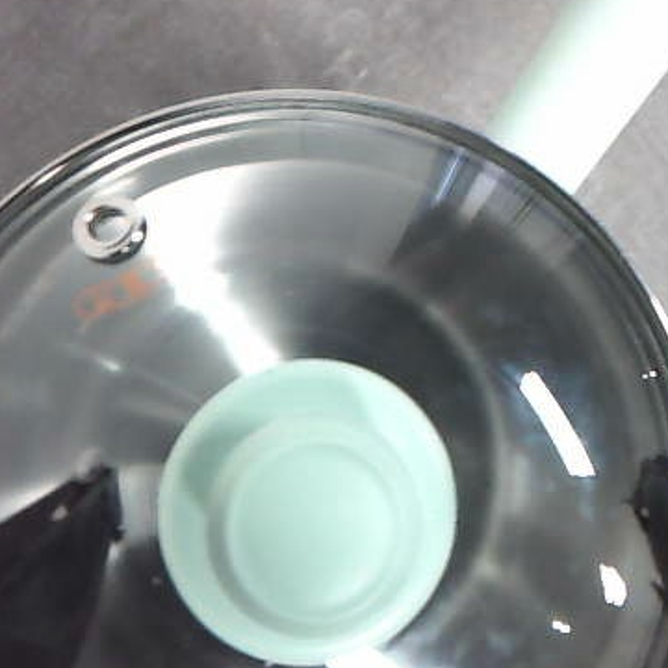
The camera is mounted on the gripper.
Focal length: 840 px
What gripper opening do I need for the mint-green knob?
about 5.0 cm
How far does the camera sit from the mint-green knob?
about 11.6 cm
If I'm looking through this camera, how far away is the straight side handle?
about 20.2 cm
